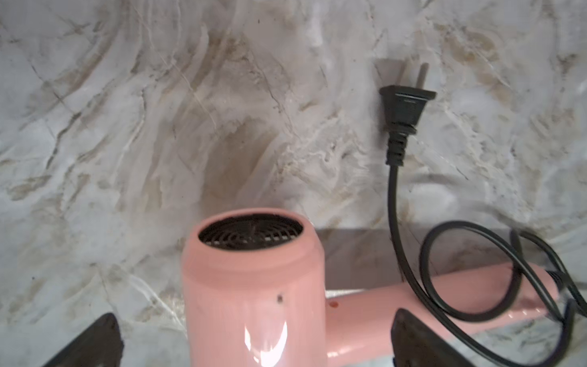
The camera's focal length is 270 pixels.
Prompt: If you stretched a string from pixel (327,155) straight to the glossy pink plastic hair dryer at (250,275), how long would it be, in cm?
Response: About 9.6 centimetres, straight-line.

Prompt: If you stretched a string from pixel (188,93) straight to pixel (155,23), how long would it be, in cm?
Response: About 4.0 centimetres, straight-line.

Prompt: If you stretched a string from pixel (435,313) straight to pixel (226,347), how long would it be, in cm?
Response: About 13.4 centimetres, straight-line.

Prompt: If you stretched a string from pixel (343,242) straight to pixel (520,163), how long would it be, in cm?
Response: About 13.8 centimetres, straight-line.

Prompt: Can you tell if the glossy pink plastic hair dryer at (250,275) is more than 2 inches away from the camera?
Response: yes

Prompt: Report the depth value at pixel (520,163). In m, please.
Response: About 0.218 metres.

